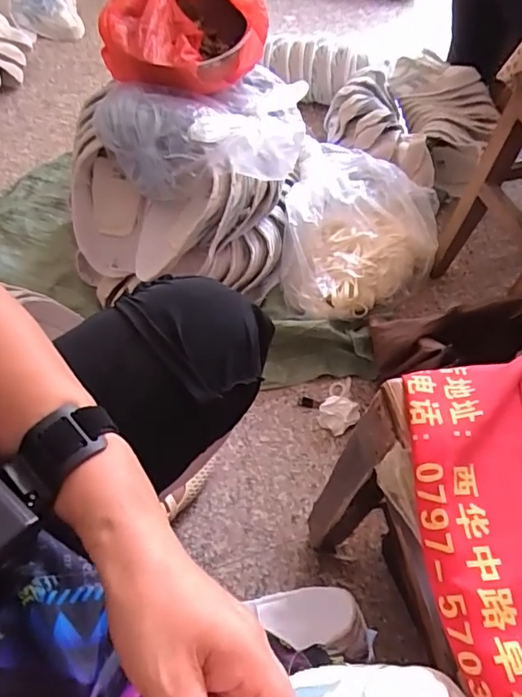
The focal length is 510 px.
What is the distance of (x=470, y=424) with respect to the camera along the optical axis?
1.201ft

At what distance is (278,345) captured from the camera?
3.098 ft

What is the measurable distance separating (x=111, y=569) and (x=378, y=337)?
684 mm

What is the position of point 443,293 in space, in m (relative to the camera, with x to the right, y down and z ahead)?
(0.380, -0.114, 1.071)

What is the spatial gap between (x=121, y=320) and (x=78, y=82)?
113.5cm

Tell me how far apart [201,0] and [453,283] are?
709mm

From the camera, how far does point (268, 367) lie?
90.7 cm

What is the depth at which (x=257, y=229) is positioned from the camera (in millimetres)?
891

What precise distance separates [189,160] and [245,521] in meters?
0.550

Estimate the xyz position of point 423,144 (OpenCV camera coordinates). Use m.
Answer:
(0.346, -0.435, 1.088)

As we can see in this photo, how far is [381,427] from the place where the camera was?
0.417 m

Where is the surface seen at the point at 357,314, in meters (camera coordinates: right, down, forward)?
(0.179, -0.062, 0.953)

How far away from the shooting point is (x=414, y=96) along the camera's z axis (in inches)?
48.99

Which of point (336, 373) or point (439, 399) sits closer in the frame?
point (439, 399)

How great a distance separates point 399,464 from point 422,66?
1213mm

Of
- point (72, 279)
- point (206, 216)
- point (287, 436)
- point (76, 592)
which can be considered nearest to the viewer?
point (76, 592)

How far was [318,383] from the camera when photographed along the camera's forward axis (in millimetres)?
925

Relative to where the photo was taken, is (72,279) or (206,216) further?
(72,279)

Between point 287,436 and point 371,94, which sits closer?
point 287,436

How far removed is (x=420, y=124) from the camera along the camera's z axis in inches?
51.09

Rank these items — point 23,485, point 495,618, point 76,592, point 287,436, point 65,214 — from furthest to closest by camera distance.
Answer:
point 65,214 → point 287,436 → point 76,592 → point 495,618 → point 23,485

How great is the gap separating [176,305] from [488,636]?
319 mm

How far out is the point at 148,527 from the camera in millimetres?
277
